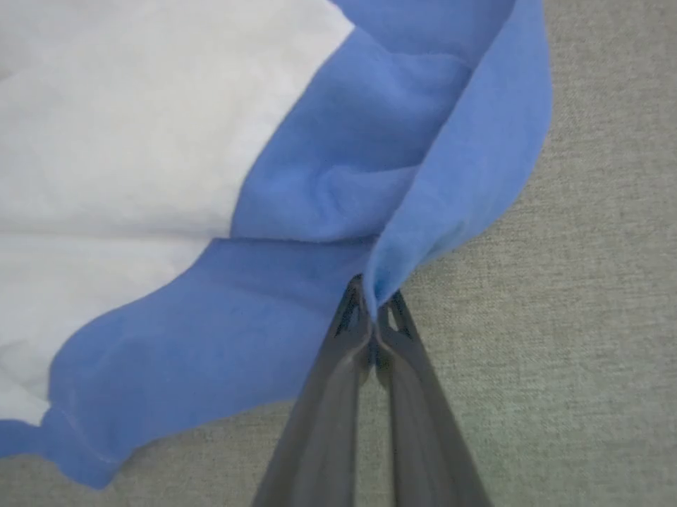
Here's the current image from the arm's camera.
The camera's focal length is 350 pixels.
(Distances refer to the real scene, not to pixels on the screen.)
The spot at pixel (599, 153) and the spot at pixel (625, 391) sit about 8 centimetres from each other.
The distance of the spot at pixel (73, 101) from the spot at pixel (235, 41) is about 7 centimetres.
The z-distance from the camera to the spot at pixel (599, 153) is 11 centimetres.
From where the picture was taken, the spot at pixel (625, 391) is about 10 centimetres away.
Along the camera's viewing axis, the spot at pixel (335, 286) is 12 centimetres out.
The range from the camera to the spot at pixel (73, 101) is 14 centimetres.
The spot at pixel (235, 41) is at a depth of 13 centimetres.
